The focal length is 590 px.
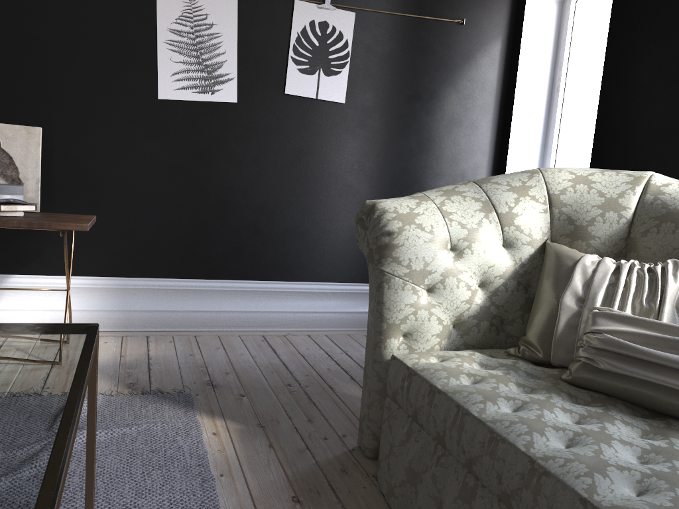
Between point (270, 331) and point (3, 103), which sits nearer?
point (3, 103)

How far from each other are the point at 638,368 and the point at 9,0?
347 centimetres

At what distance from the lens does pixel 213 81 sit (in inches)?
140

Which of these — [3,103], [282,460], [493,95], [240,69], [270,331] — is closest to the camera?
[282,460]

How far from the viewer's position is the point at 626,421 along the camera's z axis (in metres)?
1.49

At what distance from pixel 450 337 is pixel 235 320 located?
1958 mm

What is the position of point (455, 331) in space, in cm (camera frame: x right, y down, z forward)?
(43, 24, 218)

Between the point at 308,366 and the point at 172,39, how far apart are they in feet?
6.75

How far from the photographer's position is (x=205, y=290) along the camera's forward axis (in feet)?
12.2

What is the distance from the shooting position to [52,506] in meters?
0.72

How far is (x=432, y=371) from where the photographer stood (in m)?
1.84

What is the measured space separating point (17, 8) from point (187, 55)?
0.90m

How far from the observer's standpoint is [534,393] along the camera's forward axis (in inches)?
66.6

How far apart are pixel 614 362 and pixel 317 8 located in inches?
115

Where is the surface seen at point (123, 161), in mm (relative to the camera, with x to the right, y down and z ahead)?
(-1275, -618, 3463)

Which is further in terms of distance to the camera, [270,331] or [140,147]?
[270,331]

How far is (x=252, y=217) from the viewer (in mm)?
3762

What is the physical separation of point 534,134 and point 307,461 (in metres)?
3.09

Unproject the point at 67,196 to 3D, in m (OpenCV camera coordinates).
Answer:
(-1.57, -0.40, 3.40)

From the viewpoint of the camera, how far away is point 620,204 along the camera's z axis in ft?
7.09

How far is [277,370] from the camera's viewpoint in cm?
309

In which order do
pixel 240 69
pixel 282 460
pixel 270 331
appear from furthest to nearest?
pixel 270 331
pixel 240 69
pixel 282 460

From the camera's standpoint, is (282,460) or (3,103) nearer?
(282,460)
